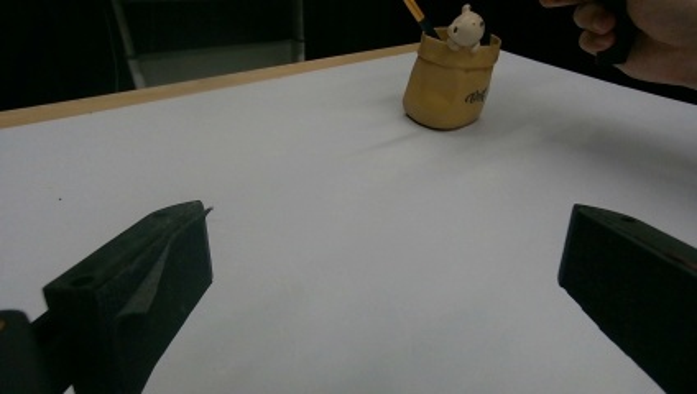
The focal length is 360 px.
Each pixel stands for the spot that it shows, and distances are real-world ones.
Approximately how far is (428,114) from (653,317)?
0.287 m

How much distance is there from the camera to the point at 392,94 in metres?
0.418

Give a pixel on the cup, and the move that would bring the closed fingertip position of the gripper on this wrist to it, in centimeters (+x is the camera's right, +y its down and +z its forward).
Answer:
(451, 81), offset (8.1, -11.0, 20.1)

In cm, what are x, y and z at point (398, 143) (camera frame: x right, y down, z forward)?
(4.5, -4.9, 32.2)

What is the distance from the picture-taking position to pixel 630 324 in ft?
0.235

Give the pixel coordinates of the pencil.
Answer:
[415, 13]

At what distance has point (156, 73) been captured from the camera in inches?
59.21

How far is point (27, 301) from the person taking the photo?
17.2 centimetres

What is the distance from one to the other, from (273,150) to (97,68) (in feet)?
4.918

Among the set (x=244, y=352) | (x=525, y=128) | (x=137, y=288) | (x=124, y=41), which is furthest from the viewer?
(x=124, y=41)

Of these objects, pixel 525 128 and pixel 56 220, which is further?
pixel 525 128

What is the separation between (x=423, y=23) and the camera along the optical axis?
1.026 ft

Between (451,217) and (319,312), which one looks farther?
(451,217)

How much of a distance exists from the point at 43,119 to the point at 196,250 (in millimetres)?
405

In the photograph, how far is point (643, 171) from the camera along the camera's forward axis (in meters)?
0.306

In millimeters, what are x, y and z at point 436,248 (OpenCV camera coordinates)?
(53, 31, 218)

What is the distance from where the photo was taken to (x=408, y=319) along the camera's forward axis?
17.7 cm

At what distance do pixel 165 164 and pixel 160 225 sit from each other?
8.87 inches

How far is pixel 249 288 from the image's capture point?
18.7 centimetres
